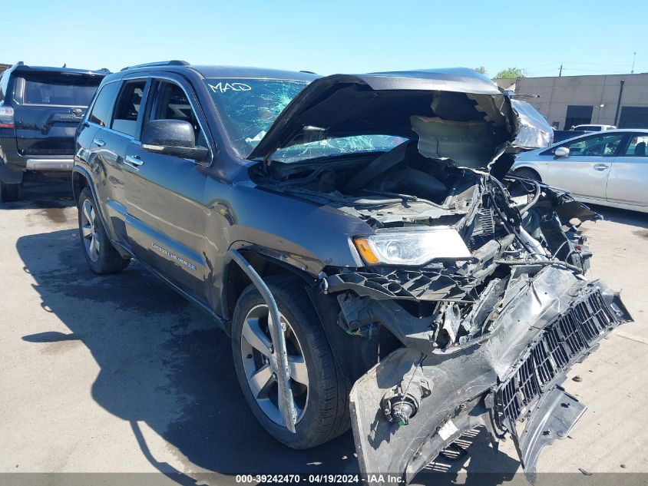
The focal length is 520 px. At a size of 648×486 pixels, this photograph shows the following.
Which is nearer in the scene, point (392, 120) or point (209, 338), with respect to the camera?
point (392, 120)

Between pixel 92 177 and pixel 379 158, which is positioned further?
pixel 92 177

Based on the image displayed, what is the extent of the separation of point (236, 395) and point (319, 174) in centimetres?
150

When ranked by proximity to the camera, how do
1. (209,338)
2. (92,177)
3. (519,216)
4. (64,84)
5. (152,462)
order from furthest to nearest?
(64,84), (92,177), (209,338), (519,216), (152,462)

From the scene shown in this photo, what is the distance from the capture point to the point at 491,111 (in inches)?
118

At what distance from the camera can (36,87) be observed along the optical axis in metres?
8.29

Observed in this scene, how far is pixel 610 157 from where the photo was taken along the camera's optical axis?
8793 millimetres

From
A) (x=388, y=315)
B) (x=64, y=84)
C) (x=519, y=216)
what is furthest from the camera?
(x=64, y=84)

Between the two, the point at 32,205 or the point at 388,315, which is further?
the point at 32,205

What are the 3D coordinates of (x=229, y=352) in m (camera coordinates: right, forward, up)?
(-0.70, 3.90, -0.82)

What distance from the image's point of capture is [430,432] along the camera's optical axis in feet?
7.06

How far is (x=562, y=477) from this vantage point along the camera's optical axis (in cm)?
266

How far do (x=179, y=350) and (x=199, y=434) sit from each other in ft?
3.52

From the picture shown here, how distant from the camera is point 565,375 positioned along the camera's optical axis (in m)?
2.73

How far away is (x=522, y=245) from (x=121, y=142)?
10.6 ft

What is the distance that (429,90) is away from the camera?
2.49m

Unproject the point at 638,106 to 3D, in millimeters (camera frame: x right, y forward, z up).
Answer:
(22148, 36703, 9628)

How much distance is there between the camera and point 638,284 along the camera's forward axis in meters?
5.42

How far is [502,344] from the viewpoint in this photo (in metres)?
2.41

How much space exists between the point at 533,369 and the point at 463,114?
59.3 inches

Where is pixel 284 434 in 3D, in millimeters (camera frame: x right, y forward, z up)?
(-209, 2748, -1009)

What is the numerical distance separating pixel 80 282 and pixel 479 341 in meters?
4.34

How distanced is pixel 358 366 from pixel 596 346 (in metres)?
1.50
